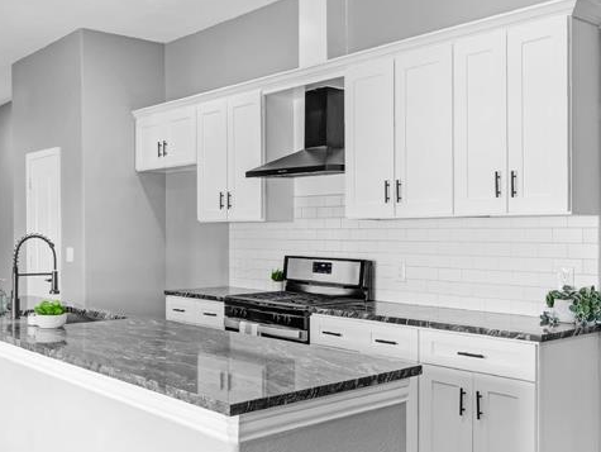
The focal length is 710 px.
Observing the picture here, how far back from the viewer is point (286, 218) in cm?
503

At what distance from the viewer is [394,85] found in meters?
3.95

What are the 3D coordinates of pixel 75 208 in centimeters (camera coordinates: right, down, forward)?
(-185, -14, 563)

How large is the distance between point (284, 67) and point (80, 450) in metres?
3.38

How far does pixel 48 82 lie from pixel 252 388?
4.98 m

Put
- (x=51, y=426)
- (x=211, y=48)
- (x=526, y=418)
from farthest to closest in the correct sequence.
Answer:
(x=211, y=48), (x=526, y=418), (x=51, y=426)

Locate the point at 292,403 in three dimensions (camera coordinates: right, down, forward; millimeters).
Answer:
(-25, 473, 1877)

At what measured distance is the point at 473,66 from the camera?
11.8 feet

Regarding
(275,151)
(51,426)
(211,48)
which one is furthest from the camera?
(211,48)

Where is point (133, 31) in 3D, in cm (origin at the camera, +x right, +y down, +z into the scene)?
(-139, -161, 576)

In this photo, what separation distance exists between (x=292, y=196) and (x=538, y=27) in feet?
7.00

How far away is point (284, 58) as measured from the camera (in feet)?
16.9

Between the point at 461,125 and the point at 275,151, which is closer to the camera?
the point at 461,125

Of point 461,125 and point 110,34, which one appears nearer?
point 461,125

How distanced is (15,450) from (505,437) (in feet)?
7.04

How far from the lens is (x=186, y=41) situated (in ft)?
19.6

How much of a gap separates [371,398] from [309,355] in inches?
10.7

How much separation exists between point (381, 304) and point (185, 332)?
5.38 feet

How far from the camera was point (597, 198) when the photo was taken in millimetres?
3501

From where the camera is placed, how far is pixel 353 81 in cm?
417

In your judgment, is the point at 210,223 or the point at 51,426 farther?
the point at 210,223

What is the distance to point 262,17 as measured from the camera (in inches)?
209

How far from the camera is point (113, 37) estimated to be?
5.82m
